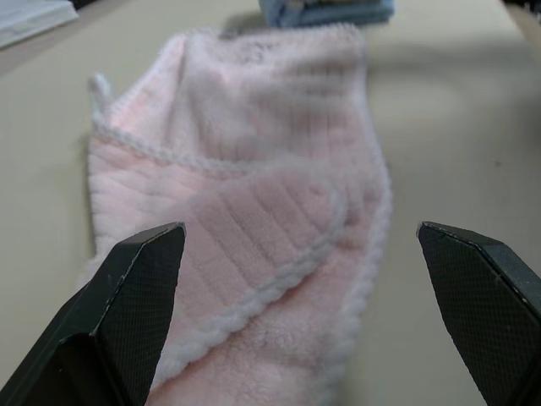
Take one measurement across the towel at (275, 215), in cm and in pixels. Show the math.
Actual size ~ 17.1 cm
Endpoints: (93, 215), (389, 215)
Size in the image = 389 - 93 = 296 px
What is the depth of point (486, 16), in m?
0.35
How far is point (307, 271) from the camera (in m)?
0.15
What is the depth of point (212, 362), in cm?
13.0
